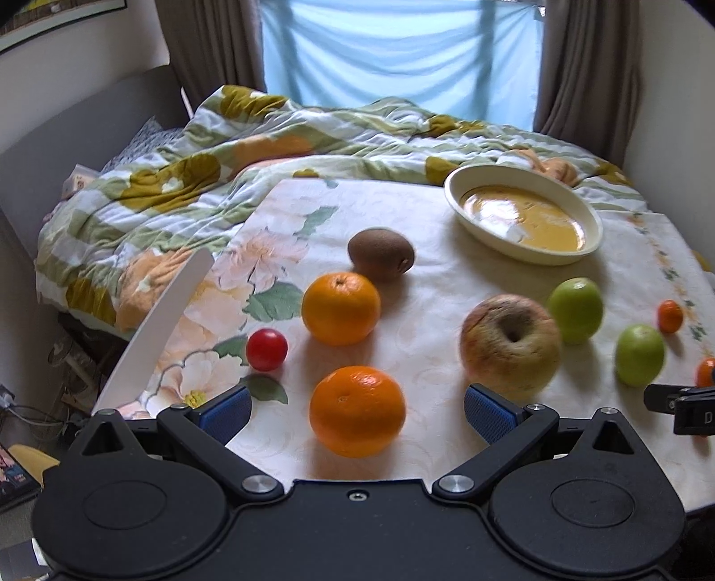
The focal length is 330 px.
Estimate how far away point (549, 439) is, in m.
0.081
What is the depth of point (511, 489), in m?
0.056
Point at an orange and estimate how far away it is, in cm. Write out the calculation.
Location: (358, 410)
Edge pixels: (308, 412), (405, 412)
Span in pixels = 405 - 308 = 97 px
Real span ≈ 5.7 cm
Distance from the camera = focal length × real span / span in pixels = 330 × 5.7 / 97 = 19.4 cm
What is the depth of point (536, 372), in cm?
17.6
